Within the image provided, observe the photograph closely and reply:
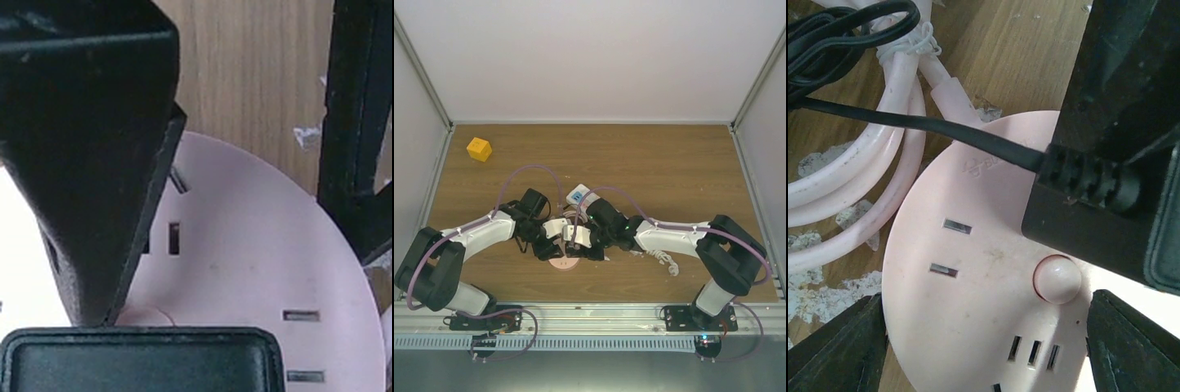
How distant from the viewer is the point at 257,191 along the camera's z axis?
142 mm

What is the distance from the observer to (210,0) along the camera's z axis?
7.80 inches

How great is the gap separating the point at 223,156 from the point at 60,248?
0.231 ft

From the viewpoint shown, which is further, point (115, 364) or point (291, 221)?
point (291, 221)

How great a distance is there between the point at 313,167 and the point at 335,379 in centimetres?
7.0

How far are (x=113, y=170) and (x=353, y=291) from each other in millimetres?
84

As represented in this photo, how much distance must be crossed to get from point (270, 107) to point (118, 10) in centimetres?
13.3

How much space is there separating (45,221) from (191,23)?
0.439 feet

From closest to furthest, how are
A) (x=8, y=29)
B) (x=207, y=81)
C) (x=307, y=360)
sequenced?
(x=8, y=29), (x=307, y=360), (x=207, y=81)

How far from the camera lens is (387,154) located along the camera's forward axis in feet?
0.611

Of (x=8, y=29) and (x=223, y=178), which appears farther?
(x=223, y=178)

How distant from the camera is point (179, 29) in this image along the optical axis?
192 millimetres

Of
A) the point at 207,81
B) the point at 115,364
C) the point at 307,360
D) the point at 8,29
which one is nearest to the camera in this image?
the point at 8,29

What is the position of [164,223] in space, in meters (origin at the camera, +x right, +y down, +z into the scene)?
(-0.007, 0.006, 0.135)

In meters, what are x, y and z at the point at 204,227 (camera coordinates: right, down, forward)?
(0.002, 0.007, 0.136)

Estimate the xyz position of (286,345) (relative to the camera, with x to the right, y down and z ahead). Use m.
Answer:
(0.019, 0.031, 0.128)

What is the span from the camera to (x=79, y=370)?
0.239 feet

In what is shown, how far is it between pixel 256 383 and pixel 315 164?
115 millimetres

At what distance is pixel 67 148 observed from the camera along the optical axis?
0.203 ft

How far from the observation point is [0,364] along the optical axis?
0.240ft

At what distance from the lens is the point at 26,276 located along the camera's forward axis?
0.411ft

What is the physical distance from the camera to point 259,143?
181 mm

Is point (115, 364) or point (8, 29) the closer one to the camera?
point (8, 29)
